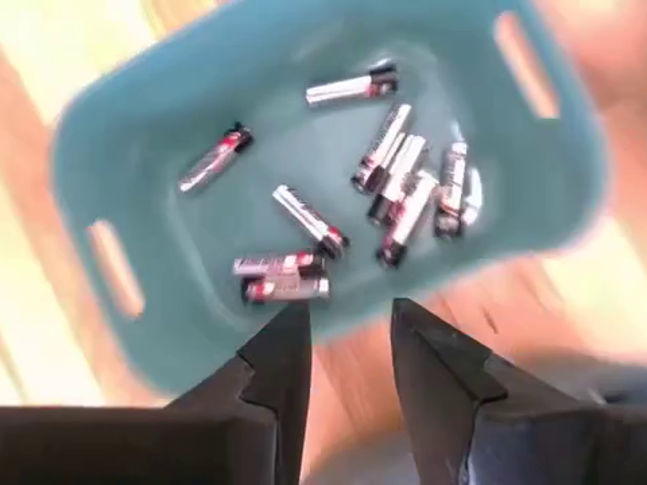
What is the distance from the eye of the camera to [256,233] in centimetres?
24.8

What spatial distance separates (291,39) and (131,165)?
0.315 feet

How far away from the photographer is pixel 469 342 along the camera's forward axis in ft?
0.266

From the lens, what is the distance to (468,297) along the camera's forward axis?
23.4cm

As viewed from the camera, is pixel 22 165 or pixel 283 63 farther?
pixel 22 165

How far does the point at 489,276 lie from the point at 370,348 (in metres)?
0.073

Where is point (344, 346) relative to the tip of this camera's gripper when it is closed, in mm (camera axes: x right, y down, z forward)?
(6, 37, 131)

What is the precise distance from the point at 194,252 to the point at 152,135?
69mm

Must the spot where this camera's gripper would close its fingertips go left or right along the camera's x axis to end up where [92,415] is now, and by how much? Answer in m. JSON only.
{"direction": "left", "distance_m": 0.024}

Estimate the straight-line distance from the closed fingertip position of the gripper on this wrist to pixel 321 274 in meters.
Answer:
0.124

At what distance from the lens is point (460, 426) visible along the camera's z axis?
67 mm

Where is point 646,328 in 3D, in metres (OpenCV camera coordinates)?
(0.161, 0.043, 0.224)

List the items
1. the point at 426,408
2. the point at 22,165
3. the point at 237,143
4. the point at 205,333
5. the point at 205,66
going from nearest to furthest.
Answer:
the point at 426,408 < the point at 205,66 < the point at 205,333 < the point at 237,143 < the point at 22,165

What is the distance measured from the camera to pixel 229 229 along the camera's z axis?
0.249 meters

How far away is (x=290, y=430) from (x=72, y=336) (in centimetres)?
24.4

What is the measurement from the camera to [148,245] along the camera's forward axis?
0.211 m

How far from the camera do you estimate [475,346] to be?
0.079 metres

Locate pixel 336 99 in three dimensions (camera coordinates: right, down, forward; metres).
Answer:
(0.007, -0.078, 0.239)

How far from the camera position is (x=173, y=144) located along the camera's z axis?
22.7 cm

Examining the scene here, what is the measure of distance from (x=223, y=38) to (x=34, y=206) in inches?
6.90

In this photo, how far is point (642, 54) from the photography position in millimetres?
228

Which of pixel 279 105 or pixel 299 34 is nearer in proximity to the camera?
pixel 299 34

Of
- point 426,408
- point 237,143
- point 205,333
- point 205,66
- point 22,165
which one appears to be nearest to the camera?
point 426,408

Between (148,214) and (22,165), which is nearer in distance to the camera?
(148,214)

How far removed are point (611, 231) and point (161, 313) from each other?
0.740 ft

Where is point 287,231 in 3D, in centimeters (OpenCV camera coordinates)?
(-2.0, -0.6, 24.5)

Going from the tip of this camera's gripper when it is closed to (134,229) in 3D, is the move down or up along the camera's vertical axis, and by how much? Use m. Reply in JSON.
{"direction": "up", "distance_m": 0.026}
